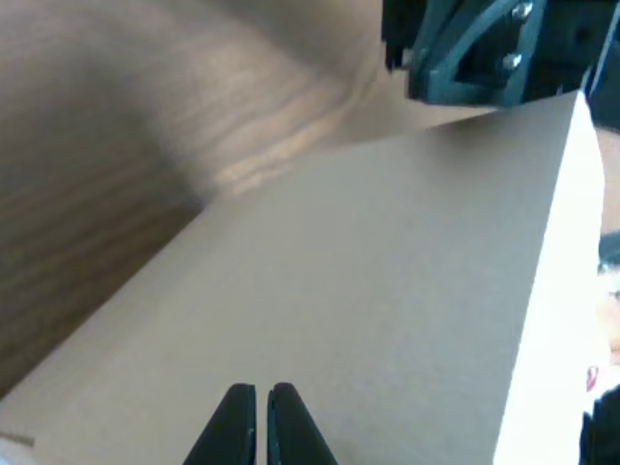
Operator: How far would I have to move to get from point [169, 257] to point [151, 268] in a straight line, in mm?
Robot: Approximately 15 mm
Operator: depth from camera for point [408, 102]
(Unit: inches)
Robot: Approximately 24.1 in
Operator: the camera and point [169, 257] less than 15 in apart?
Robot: Yes
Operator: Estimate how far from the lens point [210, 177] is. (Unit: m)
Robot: Approximately 0.356 m
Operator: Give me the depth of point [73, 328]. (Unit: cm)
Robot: Approximately 25.9 cm
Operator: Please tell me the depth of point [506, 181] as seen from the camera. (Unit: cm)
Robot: Approximately 16.0 cm
